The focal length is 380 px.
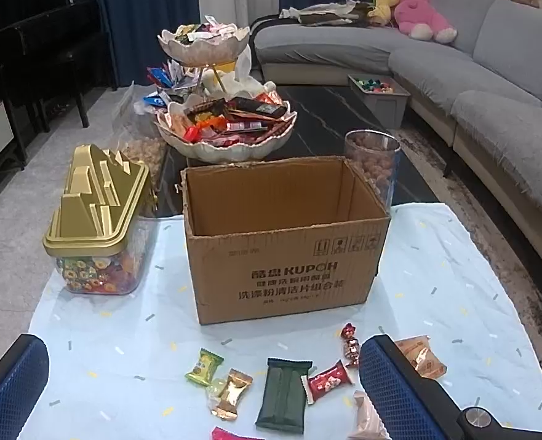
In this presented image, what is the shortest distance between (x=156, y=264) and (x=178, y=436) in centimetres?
27.9

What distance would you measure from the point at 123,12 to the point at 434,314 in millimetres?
2731

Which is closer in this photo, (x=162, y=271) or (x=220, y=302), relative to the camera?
(x=220, y=302)

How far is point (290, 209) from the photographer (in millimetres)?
566

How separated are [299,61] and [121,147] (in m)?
1.563

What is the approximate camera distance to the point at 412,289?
535 mm

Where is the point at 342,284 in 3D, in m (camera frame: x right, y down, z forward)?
(0.092, 0.080, 0.473)

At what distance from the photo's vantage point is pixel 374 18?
88.30 inches

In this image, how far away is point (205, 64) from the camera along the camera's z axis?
0.713 m

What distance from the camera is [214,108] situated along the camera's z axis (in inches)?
31.03

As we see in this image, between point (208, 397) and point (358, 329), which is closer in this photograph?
point (208, 397)

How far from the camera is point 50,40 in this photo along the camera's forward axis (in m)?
1.590

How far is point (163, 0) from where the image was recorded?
2286 mm

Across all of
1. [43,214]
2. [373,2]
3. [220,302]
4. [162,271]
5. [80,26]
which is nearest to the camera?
[220,302]

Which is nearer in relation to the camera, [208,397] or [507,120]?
[208,397]

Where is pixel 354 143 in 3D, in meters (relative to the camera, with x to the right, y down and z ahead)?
(0.148, -0.132, 0.641)

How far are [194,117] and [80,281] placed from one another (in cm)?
44.9

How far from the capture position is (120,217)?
0.484m

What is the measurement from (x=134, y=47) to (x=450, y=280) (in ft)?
8.737

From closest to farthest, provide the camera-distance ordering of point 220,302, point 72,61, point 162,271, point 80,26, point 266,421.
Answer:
point 266,421, point 220,302, point 162,271, point 72,61, point 80,26

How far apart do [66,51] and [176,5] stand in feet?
3.048

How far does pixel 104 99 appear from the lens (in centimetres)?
238.8

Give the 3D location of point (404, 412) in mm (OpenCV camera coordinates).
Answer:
(36, 47, 83)
